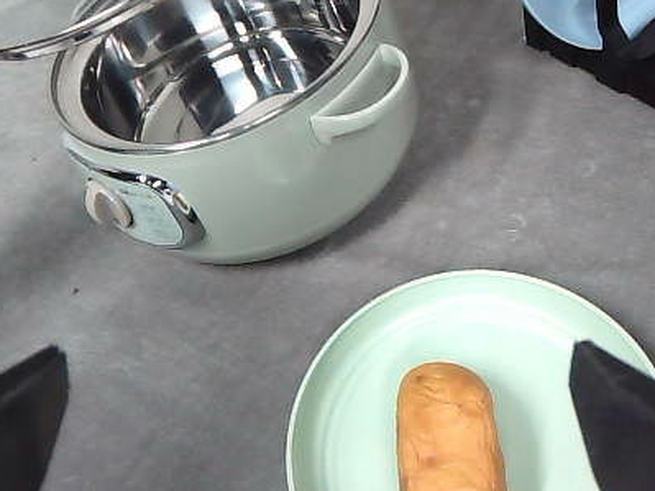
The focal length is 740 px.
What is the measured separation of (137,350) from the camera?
520mm

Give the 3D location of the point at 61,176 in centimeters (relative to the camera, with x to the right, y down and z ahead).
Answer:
(-23.7, -6.2, 65.8)

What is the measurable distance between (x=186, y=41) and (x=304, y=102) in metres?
0.172

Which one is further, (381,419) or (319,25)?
(319,25)

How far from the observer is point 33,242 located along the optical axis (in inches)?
24.22

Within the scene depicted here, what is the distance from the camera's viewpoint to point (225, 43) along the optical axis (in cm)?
57.2

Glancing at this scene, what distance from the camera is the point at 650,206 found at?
1.555 feet

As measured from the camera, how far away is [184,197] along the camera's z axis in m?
0.456

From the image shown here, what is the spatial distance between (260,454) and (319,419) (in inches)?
1.76

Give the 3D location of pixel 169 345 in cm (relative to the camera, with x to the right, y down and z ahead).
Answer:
(-10.8, 6.8, 51.4)

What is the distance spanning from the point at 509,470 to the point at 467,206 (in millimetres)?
184

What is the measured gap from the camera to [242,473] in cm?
44.7

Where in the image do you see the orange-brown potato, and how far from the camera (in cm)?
(452, 454), 36.4 cm

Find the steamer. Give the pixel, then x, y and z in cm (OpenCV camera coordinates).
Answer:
[274, 176], at (-3.2, -4.2, 44.8)

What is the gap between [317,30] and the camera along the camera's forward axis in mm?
571

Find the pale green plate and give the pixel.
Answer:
(355, 408)

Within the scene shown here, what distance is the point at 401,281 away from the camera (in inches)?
19.44

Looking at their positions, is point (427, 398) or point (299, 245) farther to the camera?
point (299, 245)

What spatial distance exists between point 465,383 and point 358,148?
6.23 inches

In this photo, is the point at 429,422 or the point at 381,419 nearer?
the point at 429,422
